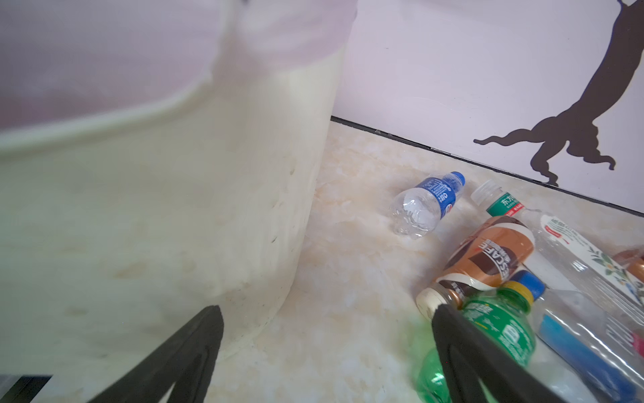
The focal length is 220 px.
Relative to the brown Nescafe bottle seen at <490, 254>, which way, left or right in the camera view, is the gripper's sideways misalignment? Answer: left
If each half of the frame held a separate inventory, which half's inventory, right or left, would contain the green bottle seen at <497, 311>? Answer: right
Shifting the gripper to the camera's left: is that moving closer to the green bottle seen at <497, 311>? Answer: no
